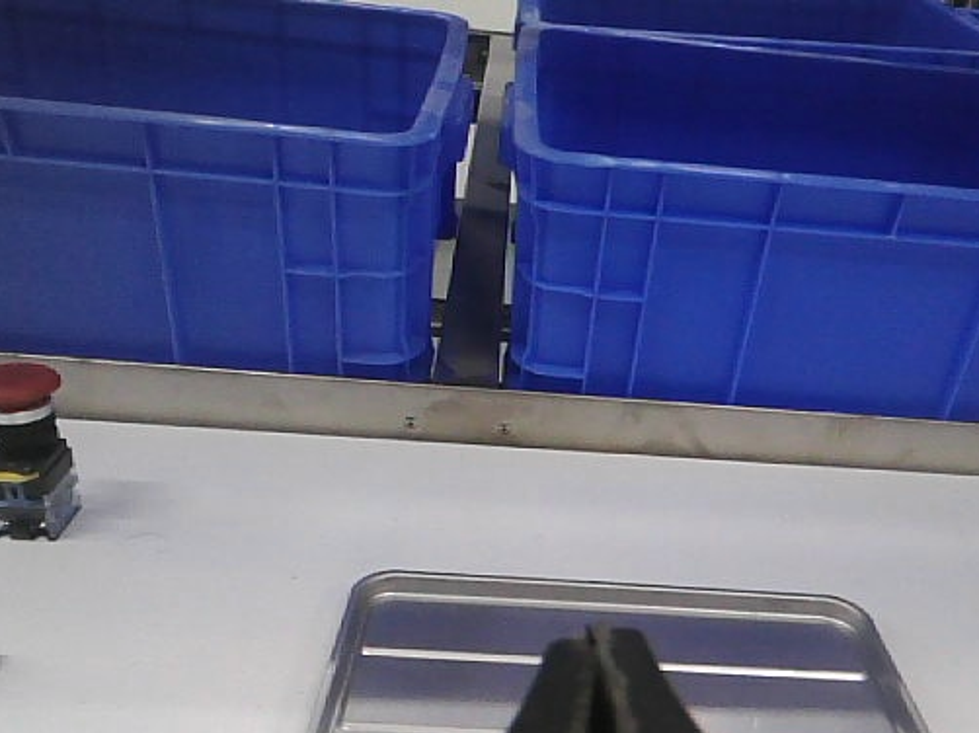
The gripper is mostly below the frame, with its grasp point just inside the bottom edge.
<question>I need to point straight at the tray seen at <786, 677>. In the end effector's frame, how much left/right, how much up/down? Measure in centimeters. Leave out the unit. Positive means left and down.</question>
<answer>[-8.4, 16.8]</answer>
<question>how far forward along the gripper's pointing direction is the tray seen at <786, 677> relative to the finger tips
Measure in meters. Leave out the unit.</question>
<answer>0.256</answer>
